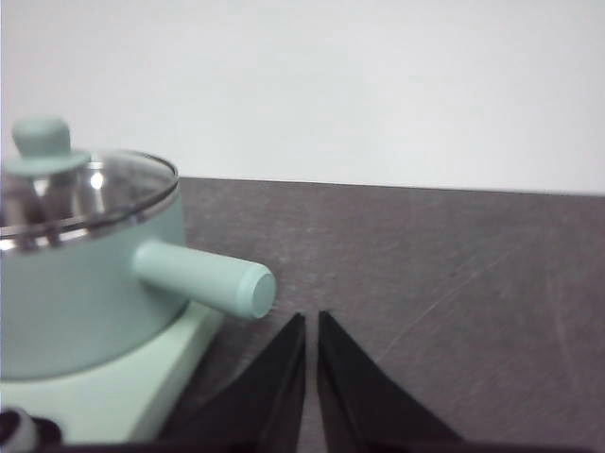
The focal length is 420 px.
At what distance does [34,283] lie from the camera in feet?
0.737

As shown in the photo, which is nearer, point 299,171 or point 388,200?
point 388,200

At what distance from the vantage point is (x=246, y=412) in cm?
7.4

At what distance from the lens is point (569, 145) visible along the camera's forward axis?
0.663 metres

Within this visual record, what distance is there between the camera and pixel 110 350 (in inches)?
10.22

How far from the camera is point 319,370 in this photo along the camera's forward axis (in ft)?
0.375

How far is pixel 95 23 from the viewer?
0.719 metres

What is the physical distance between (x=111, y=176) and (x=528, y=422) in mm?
355

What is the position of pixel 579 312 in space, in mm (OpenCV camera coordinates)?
(249, 81, 395)

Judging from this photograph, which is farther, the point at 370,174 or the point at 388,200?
the point at 370,174

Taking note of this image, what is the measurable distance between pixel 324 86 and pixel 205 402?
1.749ft

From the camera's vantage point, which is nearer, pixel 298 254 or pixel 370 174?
pixel 298 254

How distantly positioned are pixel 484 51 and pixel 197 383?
59.7cm

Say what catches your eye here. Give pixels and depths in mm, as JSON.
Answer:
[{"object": "steamer", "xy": [85, 284], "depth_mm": 237}]

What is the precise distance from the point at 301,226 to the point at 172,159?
34.4cm

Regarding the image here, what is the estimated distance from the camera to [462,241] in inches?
21.06

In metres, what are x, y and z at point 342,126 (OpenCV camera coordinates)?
(0.055, -0.165, 0.712)

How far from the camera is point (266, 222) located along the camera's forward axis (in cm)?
59.5
